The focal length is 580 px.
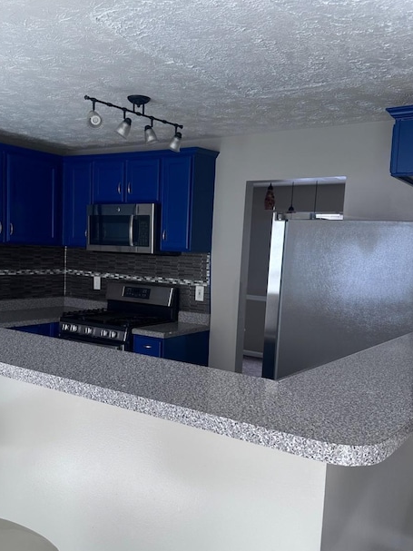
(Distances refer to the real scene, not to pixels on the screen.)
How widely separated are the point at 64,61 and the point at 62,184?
251 cm

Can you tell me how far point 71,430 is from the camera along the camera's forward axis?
5.50 feet

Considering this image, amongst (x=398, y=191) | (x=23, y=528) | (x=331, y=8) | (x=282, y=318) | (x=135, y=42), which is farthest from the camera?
(x=398, y=191)

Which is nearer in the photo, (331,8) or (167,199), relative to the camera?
(331,8)

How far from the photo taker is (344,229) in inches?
106

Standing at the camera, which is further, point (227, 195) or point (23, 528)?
point (227, 195)

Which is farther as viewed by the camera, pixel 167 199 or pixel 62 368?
pixel 167 199

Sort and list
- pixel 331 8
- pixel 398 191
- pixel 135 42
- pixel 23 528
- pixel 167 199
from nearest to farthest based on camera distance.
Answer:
pixel 23 528, pixel 331 8, pixel 135 42, pixel 398 191, pixel 167 199

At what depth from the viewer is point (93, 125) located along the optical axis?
304 cm

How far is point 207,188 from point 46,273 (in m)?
1.83

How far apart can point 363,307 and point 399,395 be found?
127 cm

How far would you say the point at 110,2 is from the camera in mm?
1960

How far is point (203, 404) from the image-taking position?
124cm

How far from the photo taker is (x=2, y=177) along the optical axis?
4.47 metres

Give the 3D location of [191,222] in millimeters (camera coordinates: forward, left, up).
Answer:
(4280, 116, 387)

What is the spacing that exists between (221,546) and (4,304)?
3.89 m

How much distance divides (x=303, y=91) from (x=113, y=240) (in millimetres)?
2114

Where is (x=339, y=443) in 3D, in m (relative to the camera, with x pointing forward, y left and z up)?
(1.03, -0.24, -0.30)

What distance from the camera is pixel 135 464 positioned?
1.55 meters

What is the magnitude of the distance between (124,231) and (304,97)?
189 centimetres

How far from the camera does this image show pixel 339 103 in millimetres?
3266

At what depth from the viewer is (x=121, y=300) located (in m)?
4.92

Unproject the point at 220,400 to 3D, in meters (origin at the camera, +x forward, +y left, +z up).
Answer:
(1.28, -0.03, -0.28)
